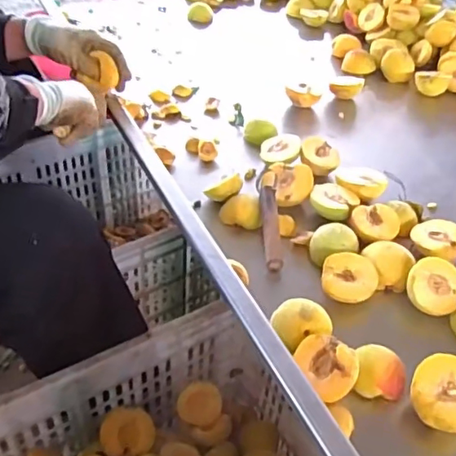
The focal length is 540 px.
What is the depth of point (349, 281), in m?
0.594
